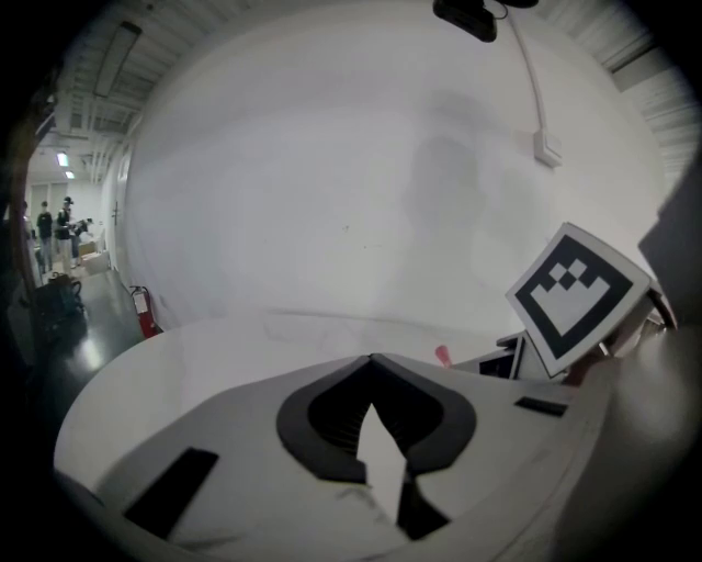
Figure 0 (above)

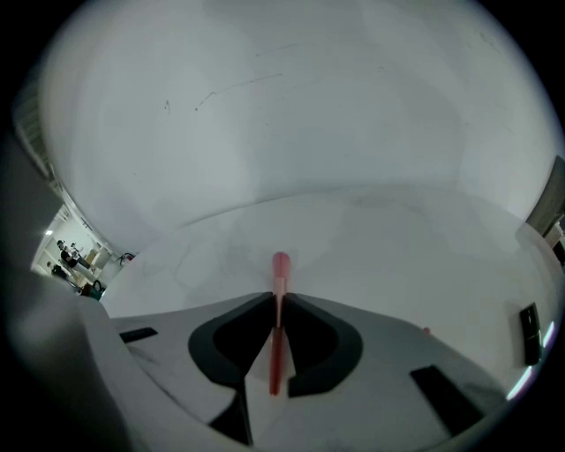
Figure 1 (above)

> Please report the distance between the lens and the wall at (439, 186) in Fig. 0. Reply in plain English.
The distance from the camera to the wall at (439, 186) in Fig. 0 is 33.2 centimeters.
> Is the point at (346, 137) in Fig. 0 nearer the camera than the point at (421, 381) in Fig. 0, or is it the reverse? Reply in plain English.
Between the point at (346, 137) in Fig. 0 and the point at (421, 381) in Fig. 0, the one that comes first in depth is the point at (421, 381) in Fig. 0.
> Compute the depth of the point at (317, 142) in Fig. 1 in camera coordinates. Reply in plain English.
From the lens, the point at (317, 142) in Fig. 1 is about 16.3 centimeters away.
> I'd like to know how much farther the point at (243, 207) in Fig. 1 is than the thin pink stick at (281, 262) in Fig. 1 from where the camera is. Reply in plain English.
Measured from the camera, the point at (243, 207) in Fig. 1 sits behind the thin pink stick at (281, 262) in Fig. 1 by 8.7 centimeters.
